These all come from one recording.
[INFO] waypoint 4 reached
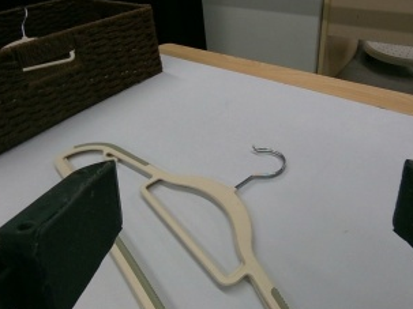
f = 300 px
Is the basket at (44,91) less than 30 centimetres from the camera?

No

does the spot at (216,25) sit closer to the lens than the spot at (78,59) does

No

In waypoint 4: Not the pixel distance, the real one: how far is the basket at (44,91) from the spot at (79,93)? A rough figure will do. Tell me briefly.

Straight line: 5 centimetres.

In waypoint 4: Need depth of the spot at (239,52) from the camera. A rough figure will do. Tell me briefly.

Depth: 174 centimetres.

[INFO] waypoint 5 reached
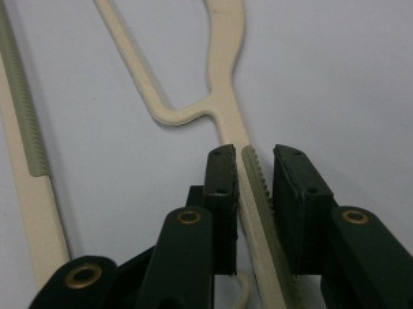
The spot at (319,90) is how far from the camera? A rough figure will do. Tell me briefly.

Depth: 13 centimetres.

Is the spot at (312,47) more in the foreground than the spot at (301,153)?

No

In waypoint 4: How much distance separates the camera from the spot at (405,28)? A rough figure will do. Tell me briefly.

Roughly 116 centimetres from the viewpoint.

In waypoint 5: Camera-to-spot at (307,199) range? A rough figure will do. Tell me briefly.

About 7 centimetres.

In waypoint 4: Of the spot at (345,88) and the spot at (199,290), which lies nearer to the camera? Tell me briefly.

The spot at (199,290) is nearer the lens.

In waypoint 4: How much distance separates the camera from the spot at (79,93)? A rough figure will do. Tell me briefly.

Estimated at 47 centimetres.

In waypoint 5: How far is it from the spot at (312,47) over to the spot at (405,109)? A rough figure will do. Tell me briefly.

Approximately 5 centimetres.

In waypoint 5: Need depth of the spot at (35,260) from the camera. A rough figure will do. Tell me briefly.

About 9 centimetres from the camera.

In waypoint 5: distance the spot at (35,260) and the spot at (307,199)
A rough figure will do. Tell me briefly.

My estimate is 8 centimetres.

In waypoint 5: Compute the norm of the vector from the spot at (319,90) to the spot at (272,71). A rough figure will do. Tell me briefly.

approx 2 centimetres

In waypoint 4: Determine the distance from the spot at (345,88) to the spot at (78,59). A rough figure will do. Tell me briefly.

About 42 centimetres apart.

